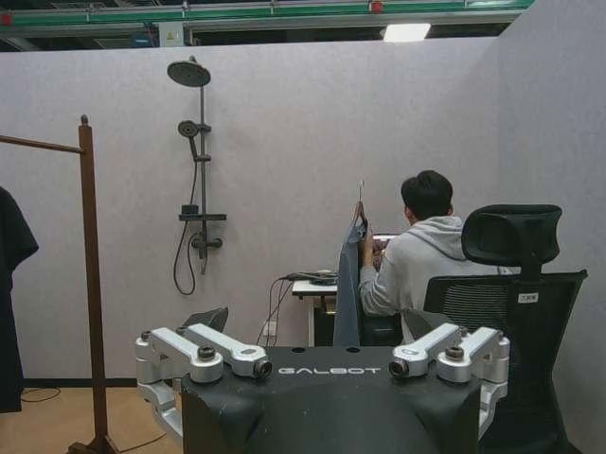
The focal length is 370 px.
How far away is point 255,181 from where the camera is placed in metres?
2.34

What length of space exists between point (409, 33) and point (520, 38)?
3.30 meters

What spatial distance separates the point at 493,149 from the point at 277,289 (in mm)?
1604

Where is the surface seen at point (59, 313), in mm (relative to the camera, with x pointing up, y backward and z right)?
(-552, -2415, -1579)

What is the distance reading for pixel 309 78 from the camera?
2299 mm

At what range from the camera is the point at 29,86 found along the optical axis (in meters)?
2.35

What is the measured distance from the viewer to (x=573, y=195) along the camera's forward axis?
163.6 centimetres

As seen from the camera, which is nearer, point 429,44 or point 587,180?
point 587,180

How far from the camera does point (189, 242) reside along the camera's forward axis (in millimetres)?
2342

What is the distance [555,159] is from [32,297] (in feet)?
10.33

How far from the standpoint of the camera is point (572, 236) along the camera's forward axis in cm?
164.2

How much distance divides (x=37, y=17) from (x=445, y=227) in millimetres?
4579

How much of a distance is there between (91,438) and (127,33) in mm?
3846

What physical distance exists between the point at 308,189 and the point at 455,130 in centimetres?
98.5

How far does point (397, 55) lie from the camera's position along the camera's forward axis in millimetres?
2276

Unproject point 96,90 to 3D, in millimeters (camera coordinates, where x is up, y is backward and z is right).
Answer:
(890, -2342, -1295)

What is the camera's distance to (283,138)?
2321mm

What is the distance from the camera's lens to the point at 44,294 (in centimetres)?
241.4

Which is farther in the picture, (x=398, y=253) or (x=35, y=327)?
(x=35, y=327)

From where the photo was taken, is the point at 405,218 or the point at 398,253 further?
the point at 405,218

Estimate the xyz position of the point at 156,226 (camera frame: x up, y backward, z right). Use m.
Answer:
(0.020, -2.369, -0.913)
